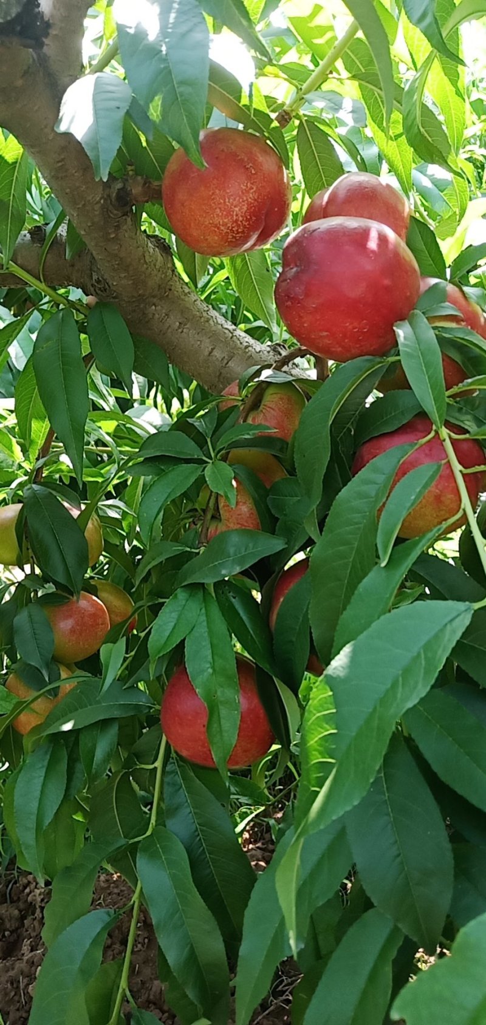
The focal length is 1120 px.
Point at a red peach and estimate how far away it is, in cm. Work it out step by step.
Location: (345, 287)
Edges: (323, 354), (368, 220)
Span in the image = √((368 - 323)² + (354 - 220)²) = 141 px
Physical span ≈ 7.5 cm
Depth = focal length × physical span / span in the image = 1120 × 7.5 / 141 = 59.6 cm
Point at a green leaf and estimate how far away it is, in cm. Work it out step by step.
Location: (378, 708)
Edges: (280, 899), (431, 601)
Span in the image = √((431 - 280)² + (899 - 601)²) = 334 px
Physical span ≈ 12.0 cm
Depth = focal length × physical span / span in the image = 1120 × 12.0 / 334 = 40.2 cm
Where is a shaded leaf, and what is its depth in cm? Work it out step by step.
Location: (95, 117)
Edges: (95, 72), (98, 177)
Span in the image = √((98 - 95)² + (177 - 72)²) = 105 px
Physical span ≈ 5.2 cm
Depth = focal length × physical span / span in the image = 1120 × 5.2 / 105 = 55.5 cm
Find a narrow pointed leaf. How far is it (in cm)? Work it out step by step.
Location: (404, 849)
Edges: (392, 738), (426, 949)
Span in the image = √((426 - 392)² + (949 - 738)²) = 214 px
Physical span ≈ 9.1 cm
Depth = focal length × physical span / span in the image = 1120 × 9.1 / 214 = 47.6 cm
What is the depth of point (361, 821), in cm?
48.0
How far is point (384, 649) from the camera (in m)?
0.408
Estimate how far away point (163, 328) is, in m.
0.834
